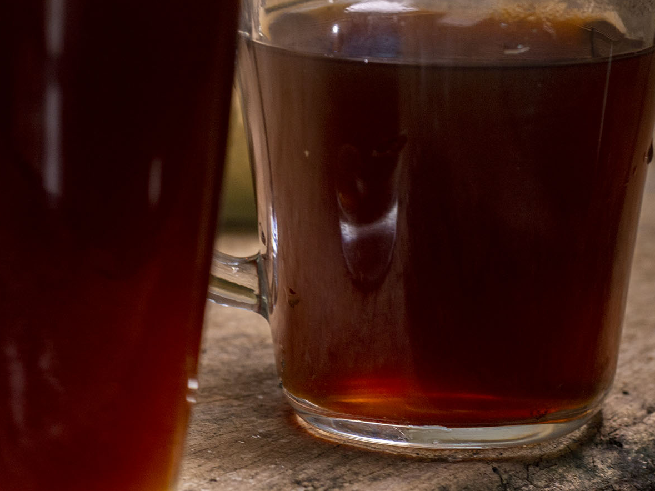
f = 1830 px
Compute the depth of the glass base at <430, 431> in camera coordinates. In cm, please. Answer in JSON.
=> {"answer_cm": 33.1}
